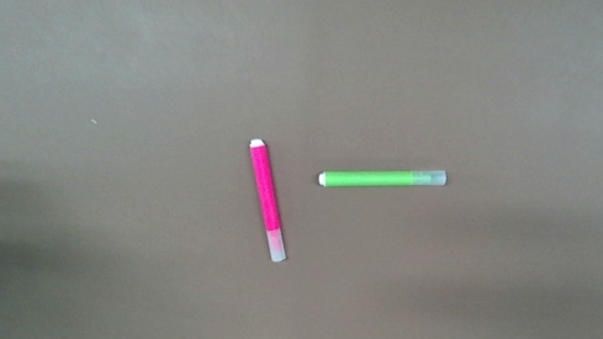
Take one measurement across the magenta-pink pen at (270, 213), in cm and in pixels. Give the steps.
Actual size: about 13.3 cm
Edges: (256, 140), (280, 261)
Apparent size = sqrt((280 - 256)^2 + (261 - 140)^2) = 123 px
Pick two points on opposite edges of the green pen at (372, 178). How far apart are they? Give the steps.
Actual size: about 13.5 cm
Edges: (318, 179), (445, 178)
Apparent size = sqrt((445 - 318)^2 + (179 - 178)^2) = 127 px
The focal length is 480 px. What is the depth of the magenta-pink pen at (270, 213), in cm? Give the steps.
Distance = focal length * actual size / apparent size = 480 * 13.3 / 123 = 51.9 cm
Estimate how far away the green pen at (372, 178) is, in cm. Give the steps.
Distance = focal length * actual size / apparent size = 480 * 13.5 / 127 = 51.0 cm
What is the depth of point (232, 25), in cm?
47.6
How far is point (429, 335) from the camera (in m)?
0.55
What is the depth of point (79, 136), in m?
0.51
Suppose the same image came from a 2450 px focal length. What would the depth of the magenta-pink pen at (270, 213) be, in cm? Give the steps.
Distance = focal length * actual size / apparent size = 2450 * 13.3 / 123 = 264.9 cm
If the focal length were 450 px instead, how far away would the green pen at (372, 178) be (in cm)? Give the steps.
Distance = focal length * actual size / apparent size = 450 * 13.5 / 127 = 47.8 cm
